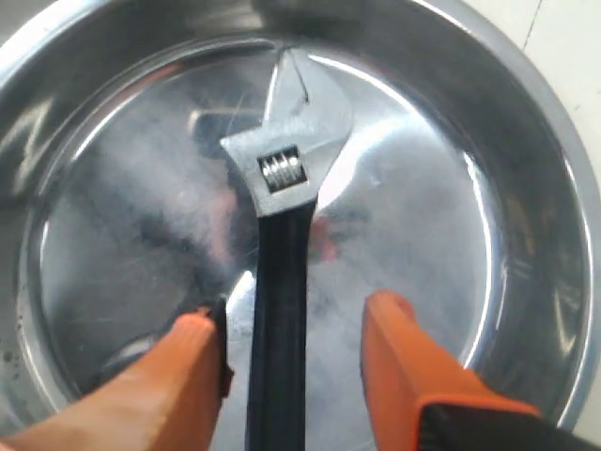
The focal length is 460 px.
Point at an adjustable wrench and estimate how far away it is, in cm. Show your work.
Pixel: (281, 179)
Edges: (249, 378), (299, 50)
Size in pixels = √((299 - 249)² + (378 - 50)²) = 332 px
True size ≈ 13.1 cm
Distance = focal length × true size / size in pixels = 460 × 13.1 / 332 = 18.2 cm
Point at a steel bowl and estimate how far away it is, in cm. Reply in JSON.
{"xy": [554, 188], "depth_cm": 16.0}
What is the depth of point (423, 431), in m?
0.073
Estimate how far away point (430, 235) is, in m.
0.193
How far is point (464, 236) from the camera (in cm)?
19.2
